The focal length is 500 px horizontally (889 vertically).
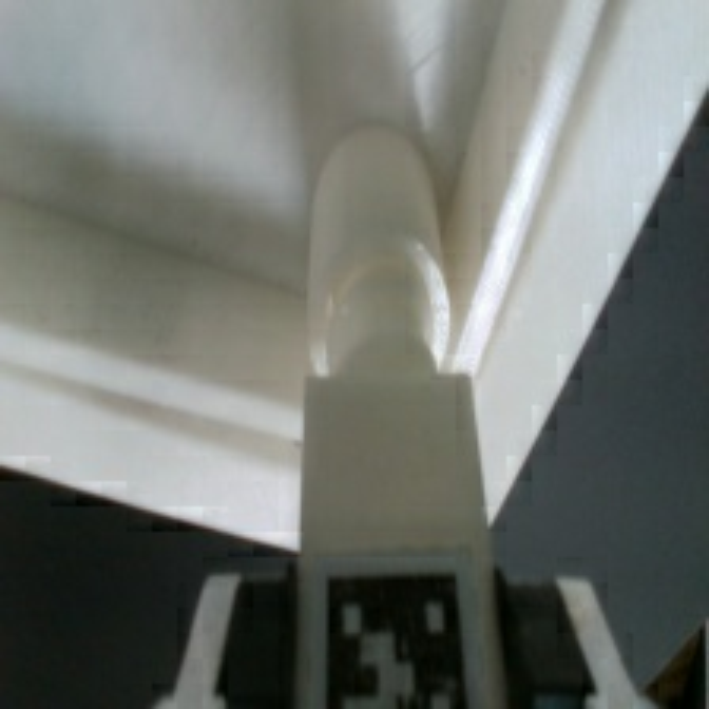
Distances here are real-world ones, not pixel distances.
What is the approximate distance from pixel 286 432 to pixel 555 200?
7.2cm

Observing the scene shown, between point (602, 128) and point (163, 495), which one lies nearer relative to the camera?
point (602, 128)

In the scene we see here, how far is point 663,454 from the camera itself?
18.4 cm

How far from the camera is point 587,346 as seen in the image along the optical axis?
16.2 centimetres

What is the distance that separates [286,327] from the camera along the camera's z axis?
14.0 centimetres

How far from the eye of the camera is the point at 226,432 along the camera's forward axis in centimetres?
13.0

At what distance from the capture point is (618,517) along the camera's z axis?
198mm

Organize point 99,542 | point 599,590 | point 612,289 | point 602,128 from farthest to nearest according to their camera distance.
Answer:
point 599,590, point 99,542, point 612,289, point 602,128

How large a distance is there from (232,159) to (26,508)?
12.1cm

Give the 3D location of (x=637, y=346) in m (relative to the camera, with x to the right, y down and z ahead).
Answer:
(0.090, 0.000, 0.162)

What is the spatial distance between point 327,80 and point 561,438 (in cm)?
11.3

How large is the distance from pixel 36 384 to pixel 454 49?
0.359 feet

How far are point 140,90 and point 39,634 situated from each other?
6.64 inches

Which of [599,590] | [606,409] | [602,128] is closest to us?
[602,128]

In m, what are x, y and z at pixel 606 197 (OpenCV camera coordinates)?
(0.052, -0.018, 0.105)

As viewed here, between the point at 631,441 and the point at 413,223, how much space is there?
0.126 metres

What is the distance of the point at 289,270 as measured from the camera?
0.143 m

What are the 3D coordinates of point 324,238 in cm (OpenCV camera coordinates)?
(-0.8, -1.4, 11.3)

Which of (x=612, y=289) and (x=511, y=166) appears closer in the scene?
(x=511, y=166)

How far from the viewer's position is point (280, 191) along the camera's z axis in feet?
0.436

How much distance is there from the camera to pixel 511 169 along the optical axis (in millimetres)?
108

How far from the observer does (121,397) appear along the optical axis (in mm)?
123
